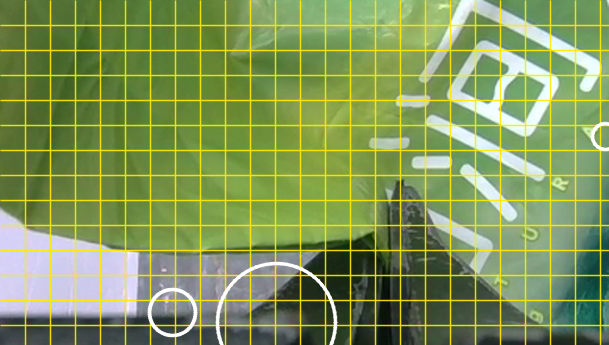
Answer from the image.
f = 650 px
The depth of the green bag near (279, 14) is 13.8 cm.
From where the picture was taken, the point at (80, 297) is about 58.4 cm away.
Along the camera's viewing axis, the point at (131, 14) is 13.2 cm out.
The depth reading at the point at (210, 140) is 13.9 cm.
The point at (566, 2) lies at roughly 13.9 cm from the camera.
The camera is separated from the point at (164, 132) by 13.6 cm.
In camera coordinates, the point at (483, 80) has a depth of 14.4 cm.
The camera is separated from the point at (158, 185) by 13.5 cm.
